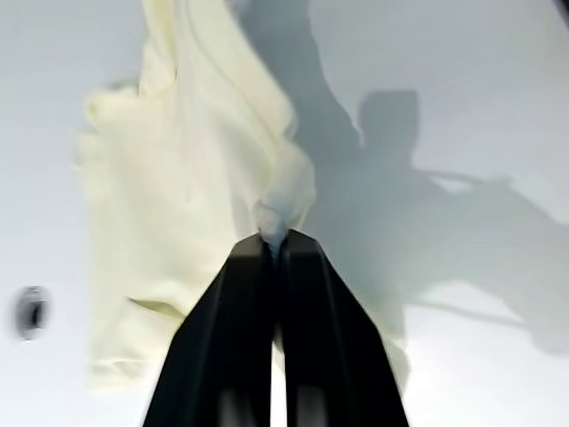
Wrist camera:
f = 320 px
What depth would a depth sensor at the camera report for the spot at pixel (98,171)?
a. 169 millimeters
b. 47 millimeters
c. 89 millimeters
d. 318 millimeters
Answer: d
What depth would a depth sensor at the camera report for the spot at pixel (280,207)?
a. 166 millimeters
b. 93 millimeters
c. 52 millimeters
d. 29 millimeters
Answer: b
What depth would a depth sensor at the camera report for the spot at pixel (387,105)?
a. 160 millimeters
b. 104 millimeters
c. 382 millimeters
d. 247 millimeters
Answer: d
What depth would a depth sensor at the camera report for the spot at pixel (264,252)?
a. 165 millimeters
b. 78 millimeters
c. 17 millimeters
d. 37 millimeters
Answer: b
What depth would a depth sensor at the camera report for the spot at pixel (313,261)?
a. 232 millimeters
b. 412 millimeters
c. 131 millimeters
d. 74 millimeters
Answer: d
